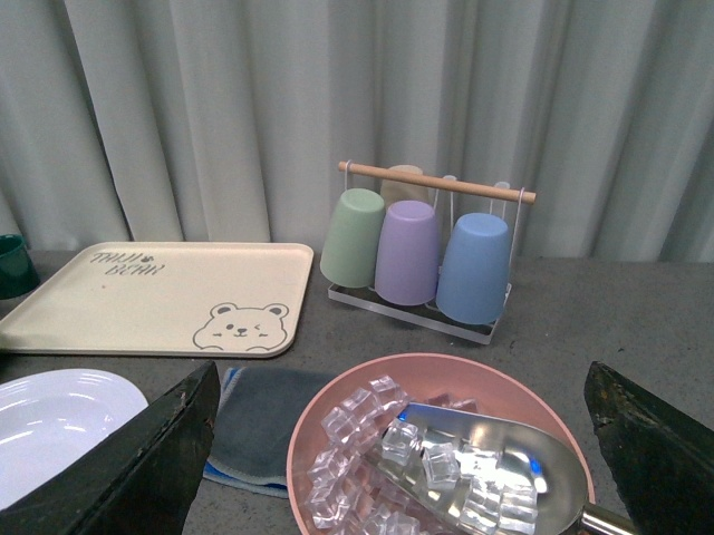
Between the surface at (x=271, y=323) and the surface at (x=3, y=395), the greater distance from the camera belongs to the surface at (x=271, y=323).
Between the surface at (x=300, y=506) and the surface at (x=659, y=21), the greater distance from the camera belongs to the surface at (x=659, y=21).
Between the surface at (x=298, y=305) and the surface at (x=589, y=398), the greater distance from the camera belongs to the surface at (x=298, y=305).
